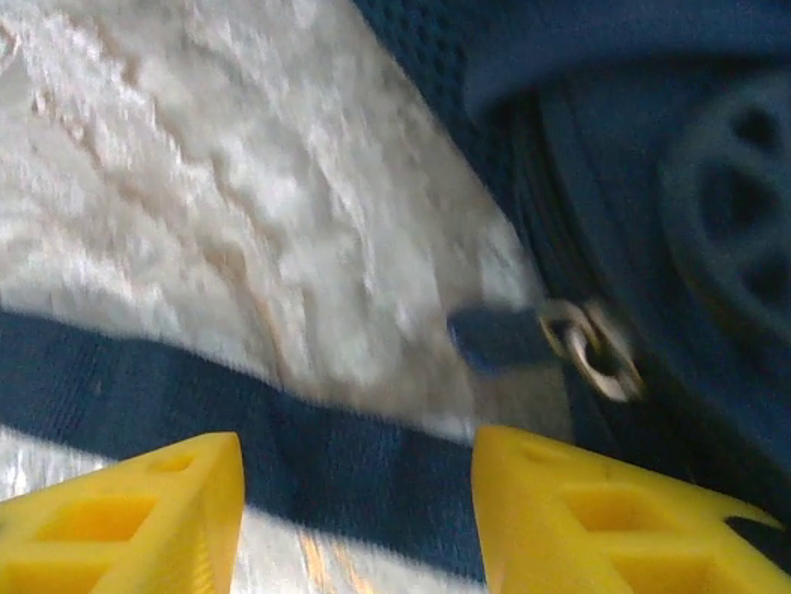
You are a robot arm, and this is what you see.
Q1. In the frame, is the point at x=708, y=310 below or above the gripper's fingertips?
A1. above

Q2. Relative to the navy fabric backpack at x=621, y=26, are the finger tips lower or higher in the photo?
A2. lower

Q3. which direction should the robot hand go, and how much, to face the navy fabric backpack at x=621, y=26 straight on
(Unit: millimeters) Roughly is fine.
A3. 33 right, 65 up

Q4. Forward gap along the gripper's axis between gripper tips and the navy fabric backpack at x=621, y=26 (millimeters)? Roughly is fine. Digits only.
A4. 10

